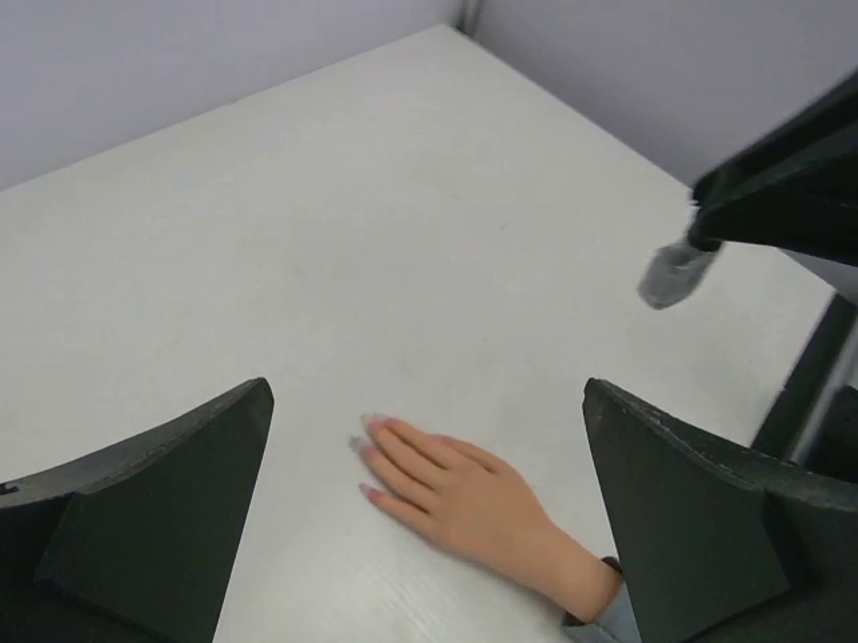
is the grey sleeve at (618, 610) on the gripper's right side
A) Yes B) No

A)

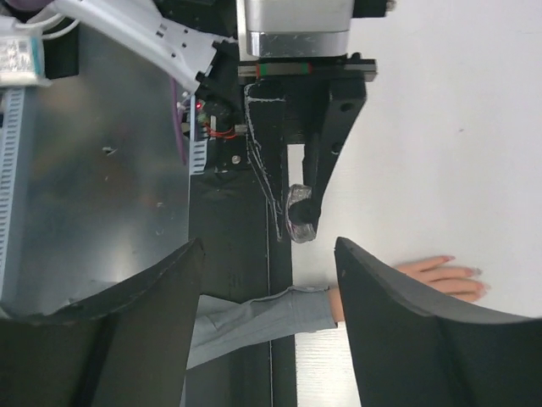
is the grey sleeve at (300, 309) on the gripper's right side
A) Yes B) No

A)

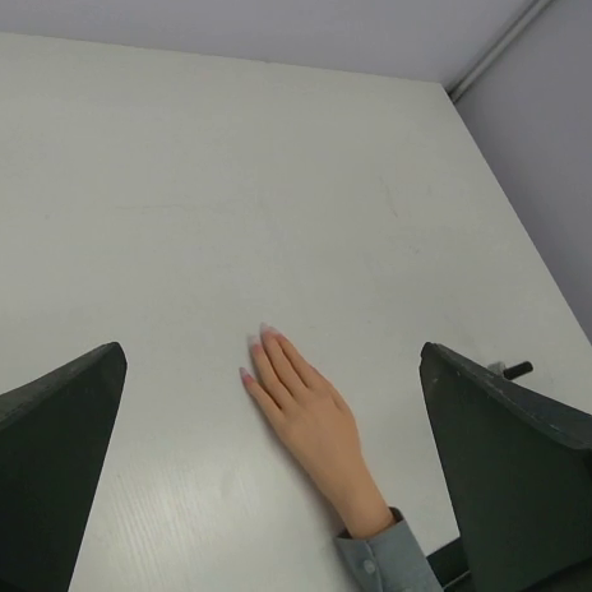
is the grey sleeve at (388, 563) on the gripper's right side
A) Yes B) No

A)

